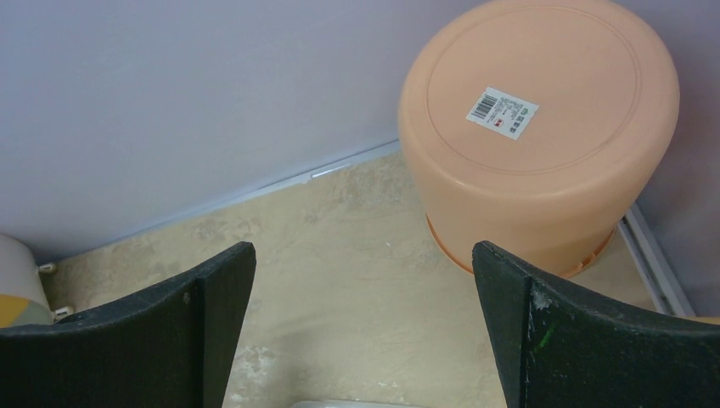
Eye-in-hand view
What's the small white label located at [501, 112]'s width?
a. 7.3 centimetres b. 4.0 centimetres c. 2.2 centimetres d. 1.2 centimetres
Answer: b
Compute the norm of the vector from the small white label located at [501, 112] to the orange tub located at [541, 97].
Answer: 3.0 centimetres
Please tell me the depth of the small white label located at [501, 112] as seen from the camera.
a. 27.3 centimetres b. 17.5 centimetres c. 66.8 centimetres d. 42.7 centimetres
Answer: a
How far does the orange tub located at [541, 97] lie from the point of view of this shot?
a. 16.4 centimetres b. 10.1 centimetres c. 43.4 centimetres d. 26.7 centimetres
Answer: d
